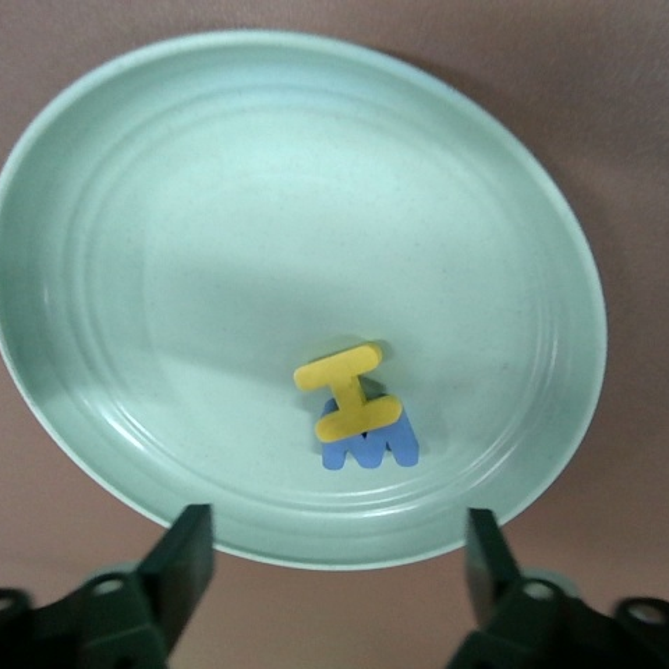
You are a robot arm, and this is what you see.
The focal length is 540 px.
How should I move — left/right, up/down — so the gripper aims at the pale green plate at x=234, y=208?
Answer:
34 millimetres left, then 104 millimetres up.
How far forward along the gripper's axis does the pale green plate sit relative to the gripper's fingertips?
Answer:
19 millimetres.
